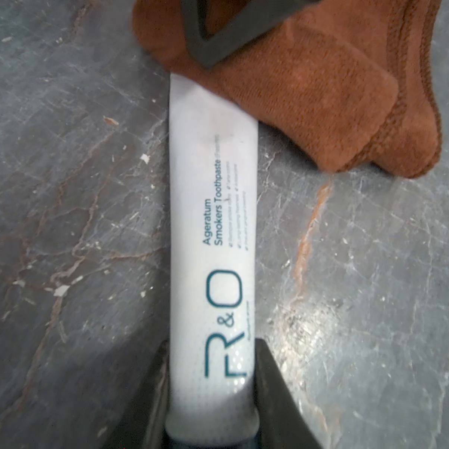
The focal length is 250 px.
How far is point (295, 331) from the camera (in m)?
0.109
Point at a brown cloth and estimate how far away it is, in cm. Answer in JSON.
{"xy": [332, 78], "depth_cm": 10.5}
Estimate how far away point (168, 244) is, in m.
0.110
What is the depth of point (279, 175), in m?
0.130
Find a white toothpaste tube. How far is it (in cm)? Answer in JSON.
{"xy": [212, 417], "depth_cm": 7.1}
